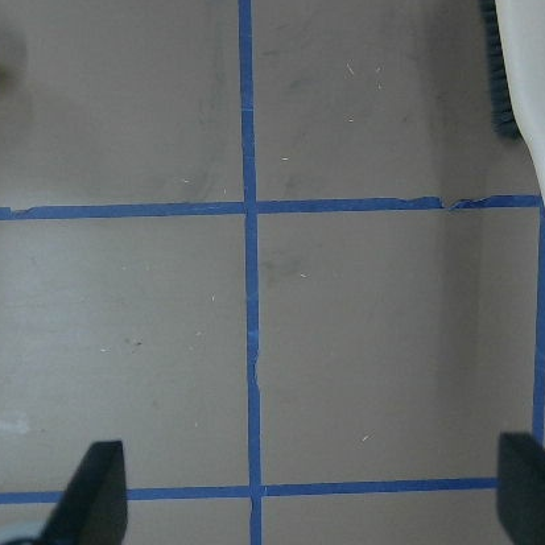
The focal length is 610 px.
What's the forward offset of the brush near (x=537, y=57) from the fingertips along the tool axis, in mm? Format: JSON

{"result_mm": 286}

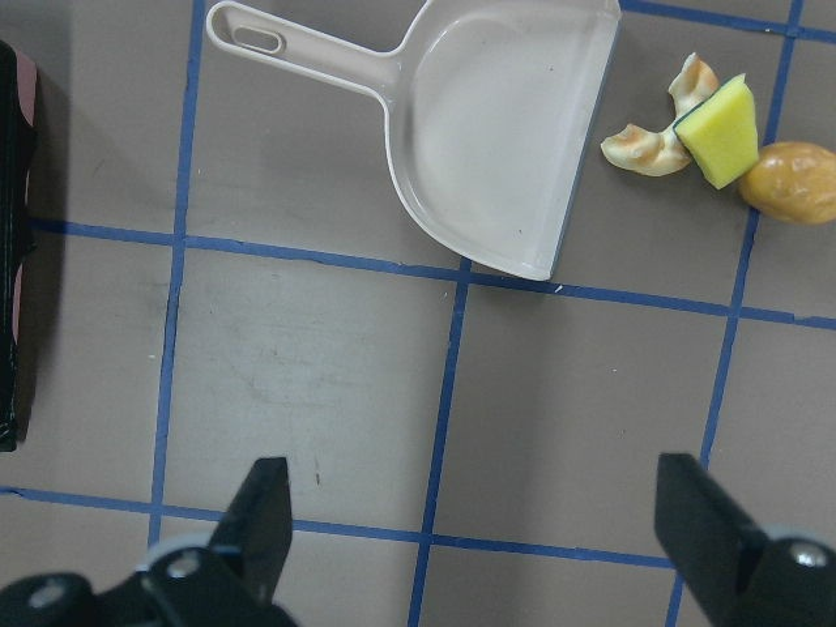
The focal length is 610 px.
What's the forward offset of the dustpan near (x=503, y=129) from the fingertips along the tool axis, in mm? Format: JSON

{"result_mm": 377}

